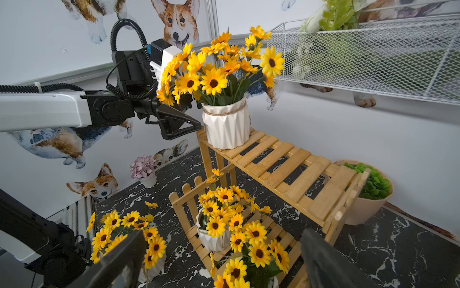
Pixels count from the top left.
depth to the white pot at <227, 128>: 29 centimetres
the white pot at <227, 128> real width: 9 centimetres
